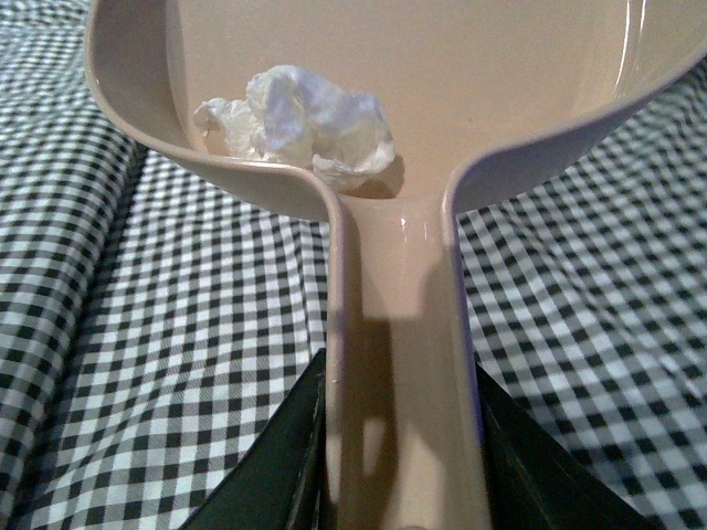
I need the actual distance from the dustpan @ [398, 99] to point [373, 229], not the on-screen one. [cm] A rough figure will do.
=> approx 9 centimetres
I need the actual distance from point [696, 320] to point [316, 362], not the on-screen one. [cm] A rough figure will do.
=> approx 36 centimetres
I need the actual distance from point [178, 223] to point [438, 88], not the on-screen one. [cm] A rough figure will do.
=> approx 39 centimetres
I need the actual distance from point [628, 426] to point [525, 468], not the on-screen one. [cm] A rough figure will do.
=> approx 27 centimetres
